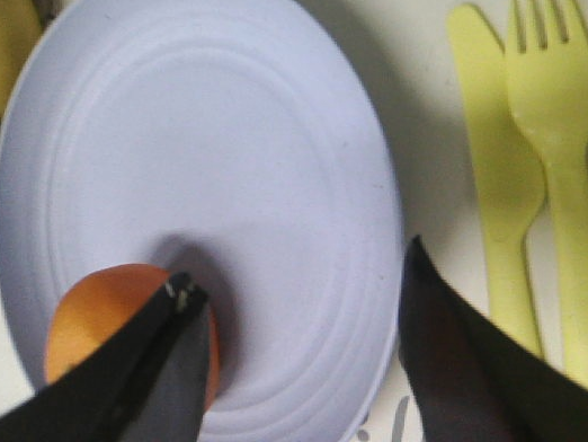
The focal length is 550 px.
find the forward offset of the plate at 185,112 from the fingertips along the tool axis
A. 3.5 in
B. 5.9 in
B

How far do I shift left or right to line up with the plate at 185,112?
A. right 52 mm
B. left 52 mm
B

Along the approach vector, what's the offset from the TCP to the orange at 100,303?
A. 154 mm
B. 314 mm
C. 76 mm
C

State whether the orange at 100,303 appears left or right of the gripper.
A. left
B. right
A

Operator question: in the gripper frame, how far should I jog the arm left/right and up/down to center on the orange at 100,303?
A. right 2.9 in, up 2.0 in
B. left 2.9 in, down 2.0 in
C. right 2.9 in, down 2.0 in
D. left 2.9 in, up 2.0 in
B

